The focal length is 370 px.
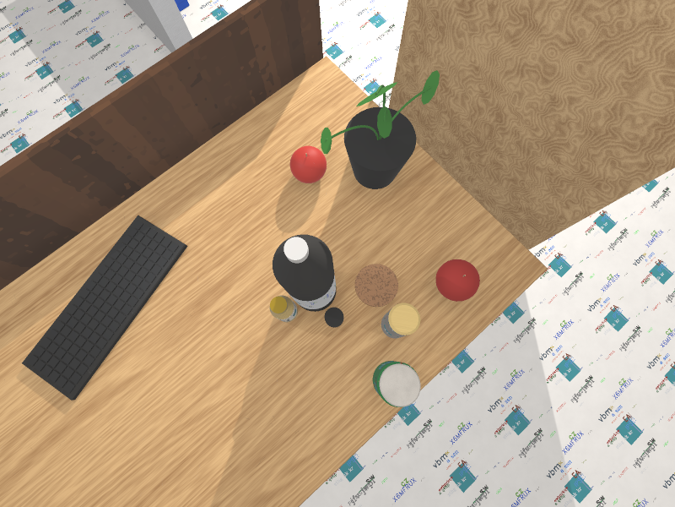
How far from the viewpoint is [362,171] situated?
0.720 metres

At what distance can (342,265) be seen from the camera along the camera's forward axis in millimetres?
772

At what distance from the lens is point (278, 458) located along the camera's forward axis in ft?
2.229

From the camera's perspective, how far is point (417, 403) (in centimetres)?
129.1

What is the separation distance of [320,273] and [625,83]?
0.689 m

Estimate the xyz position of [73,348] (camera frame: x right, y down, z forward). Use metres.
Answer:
(-0.514, 0.185, 0.721)

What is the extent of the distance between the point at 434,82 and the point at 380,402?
0.589 meters

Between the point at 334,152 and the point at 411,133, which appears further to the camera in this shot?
the point at 334,152

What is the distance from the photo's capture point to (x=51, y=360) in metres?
0.716

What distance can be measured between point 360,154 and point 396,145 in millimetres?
70

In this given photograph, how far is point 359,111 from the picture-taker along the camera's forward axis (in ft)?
2.849

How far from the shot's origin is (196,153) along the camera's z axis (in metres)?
0.847

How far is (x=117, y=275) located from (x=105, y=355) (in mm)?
157

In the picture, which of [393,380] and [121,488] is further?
[121,488]

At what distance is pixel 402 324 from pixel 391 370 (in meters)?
0.076

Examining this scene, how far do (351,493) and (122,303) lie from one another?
96.7 cm

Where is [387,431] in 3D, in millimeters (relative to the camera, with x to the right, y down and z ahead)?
(172, 610, 1270)

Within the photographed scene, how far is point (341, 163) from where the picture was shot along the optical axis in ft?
2.735

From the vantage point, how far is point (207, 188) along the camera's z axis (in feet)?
2.702

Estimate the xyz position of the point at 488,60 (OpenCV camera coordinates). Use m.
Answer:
(0.370, -0.473, 0.908)
